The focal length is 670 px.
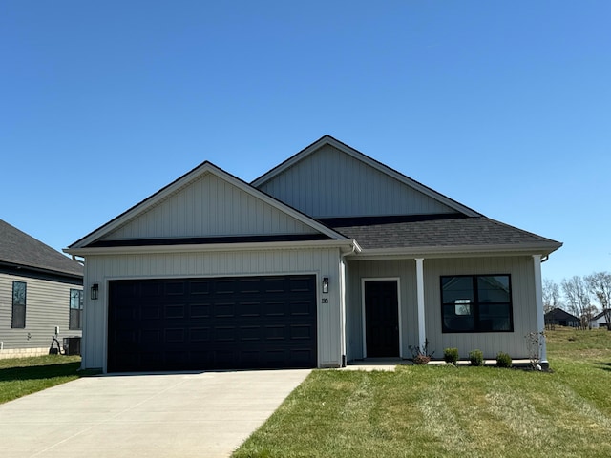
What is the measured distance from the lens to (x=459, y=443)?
8586mm

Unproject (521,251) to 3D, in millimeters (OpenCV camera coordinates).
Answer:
(5466, 567, 16969)

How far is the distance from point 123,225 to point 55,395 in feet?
16.3

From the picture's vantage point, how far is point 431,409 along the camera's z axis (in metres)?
10.6

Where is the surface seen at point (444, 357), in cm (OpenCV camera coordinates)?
(355, 328, 1716)

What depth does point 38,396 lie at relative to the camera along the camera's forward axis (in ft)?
42.9

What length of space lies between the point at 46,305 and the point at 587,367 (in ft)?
64.0

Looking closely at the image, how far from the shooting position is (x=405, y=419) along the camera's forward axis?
10.0 metres

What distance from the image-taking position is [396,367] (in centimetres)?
1530

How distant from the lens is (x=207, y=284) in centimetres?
1625

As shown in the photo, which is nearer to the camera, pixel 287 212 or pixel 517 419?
pixel 517 419

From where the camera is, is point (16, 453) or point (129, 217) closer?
point (16, 453)

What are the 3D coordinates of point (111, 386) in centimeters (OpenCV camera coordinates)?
(-400, 325, 1382)

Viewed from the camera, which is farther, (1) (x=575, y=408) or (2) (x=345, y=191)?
(2) (x=345, y=191)

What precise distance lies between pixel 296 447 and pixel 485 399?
4.36 meters

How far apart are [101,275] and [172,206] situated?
241 centimetres

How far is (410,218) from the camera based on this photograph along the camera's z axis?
19625 mm

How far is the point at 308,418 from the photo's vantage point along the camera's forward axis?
9.99m

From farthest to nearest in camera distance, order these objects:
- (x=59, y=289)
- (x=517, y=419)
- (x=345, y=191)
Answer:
(x=59, y=289)
(x=345, y=191)
(x=517, y=419)

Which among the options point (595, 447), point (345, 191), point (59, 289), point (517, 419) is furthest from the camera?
point (59, 289)

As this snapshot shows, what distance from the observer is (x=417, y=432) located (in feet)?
30.0

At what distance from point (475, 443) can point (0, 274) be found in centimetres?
1934

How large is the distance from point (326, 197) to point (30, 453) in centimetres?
1305
